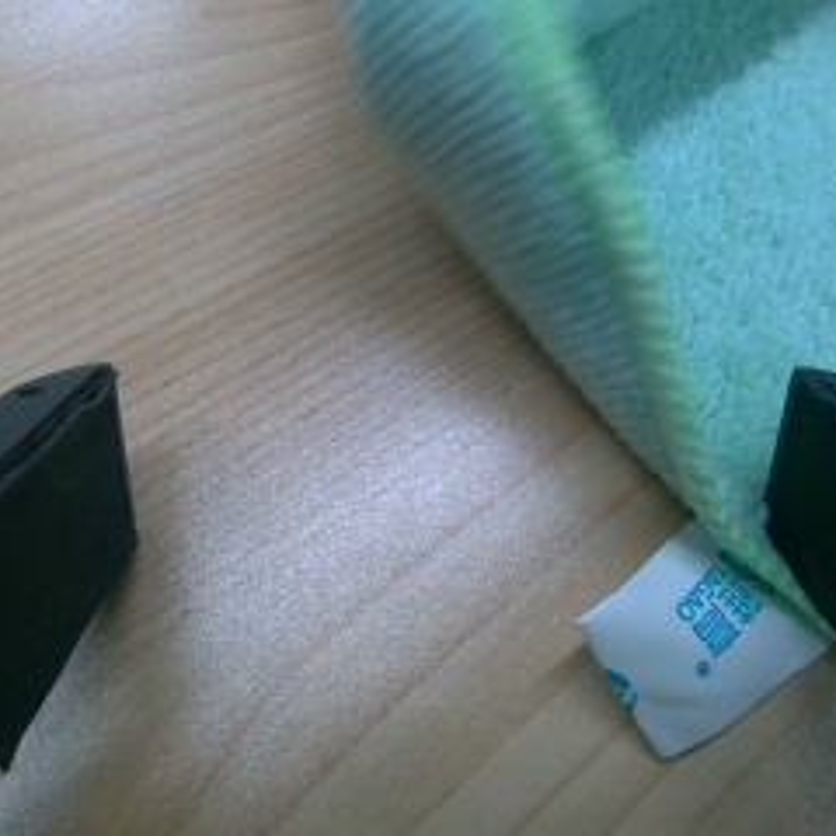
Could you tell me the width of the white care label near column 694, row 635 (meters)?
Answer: To grasp the white care label near column 694, row 635, the gripper must open about 0.021 m.
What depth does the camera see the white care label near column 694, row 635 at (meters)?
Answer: The white care label near column 694, row 635 is at a depth of 0.092 m.
